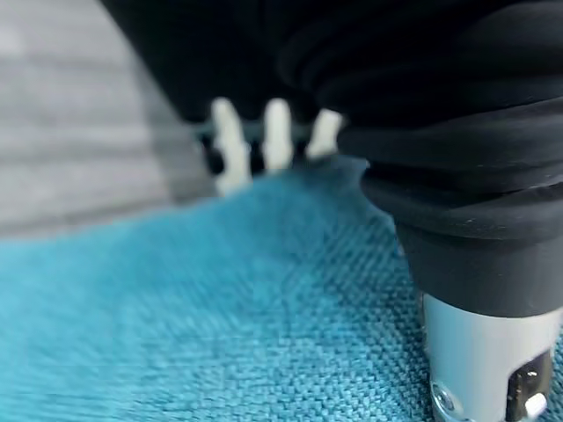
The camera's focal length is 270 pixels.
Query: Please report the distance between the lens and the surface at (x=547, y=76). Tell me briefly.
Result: Measured from the camera, the surface at (x=547, y=76) is 5.2 centimeters away.
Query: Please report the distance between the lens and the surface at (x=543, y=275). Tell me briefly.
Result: Measured from the camera, the surface at (x=543, y=275) is 6.9 centimeters away.
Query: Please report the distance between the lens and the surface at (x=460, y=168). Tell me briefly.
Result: Measured from the camera, the surface at (x=460, y=168) is 6.1 centimeters away.
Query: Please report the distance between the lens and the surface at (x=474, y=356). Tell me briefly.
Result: Measured from the camera, the surface at (x=474, y=356) is 8.1 centimeters away.
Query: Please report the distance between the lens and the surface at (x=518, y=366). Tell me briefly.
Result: Measured from the camera, the surface at (x=518, y=366) is 7.9 centimeters away.
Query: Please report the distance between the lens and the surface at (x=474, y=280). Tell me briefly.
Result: Measured from the camera, the surface at (x=474, y=280) is 7.4 centimeters away.
